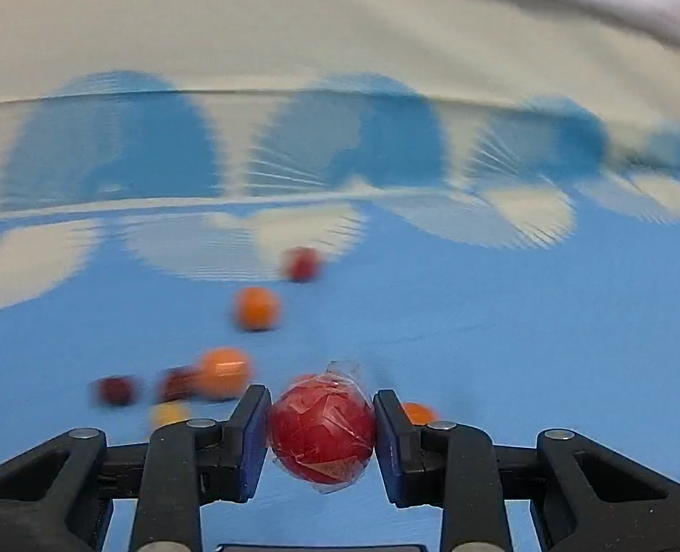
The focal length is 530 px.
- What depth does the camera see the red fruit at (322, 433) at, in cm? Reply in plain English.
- The picture puts the red fruit at (322, 433) at a depth of 12.5 cm.
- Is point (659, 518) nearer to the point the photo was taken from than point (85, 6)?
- yes
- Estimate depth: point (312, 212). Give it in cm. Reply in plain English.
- The camera sees point (312, 212) at a depth of 62.3 cm.
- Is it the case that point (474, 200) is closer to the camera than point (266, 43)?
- no
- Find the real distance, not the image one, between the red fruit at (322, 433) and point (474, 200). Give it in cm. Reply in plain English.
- The segment joining the red fruit at (322, 433) and point (474, 200) has a length of 59.6 cm.
